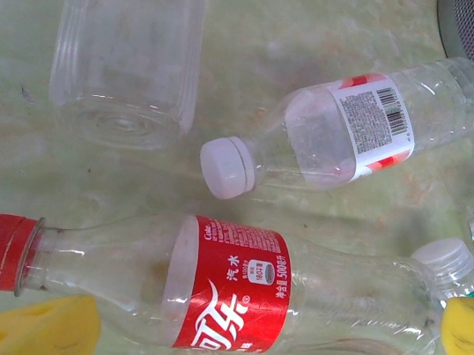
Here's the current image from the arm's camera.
Looking at this photo directly, which side of the picture is the white-capped bottle at pixel 338,131 on, left or right?
A) left B) right
-> B
If you swept your gaze across the photo from one side edge to the other, which edge, left or right, should you start from to reach the white-capped bottle at pixel 338,131 as late as possible?
A) right B) left
-> B
